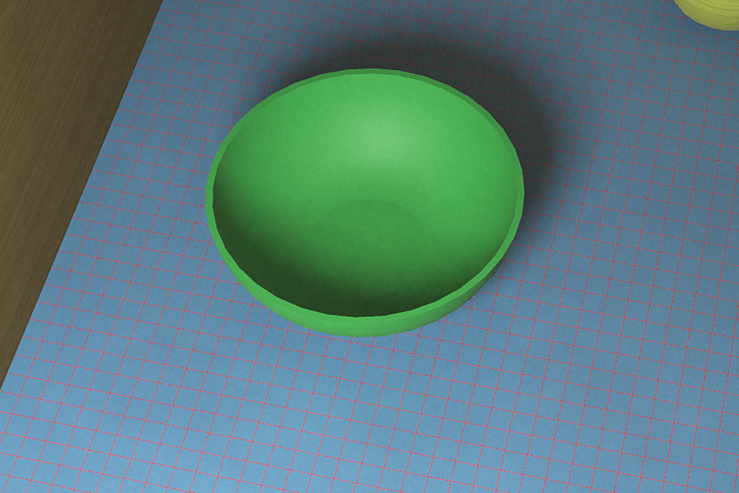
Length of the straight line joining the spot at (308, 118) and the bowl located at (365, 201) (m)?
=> 0.046 m
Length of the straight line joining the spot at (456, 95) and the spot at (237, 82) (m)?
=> 0.125 m
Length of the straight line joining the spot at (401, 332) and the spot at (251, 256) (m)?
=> 0.082 m
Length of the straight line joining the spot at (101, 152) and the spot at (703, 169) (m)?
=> 0.280 m
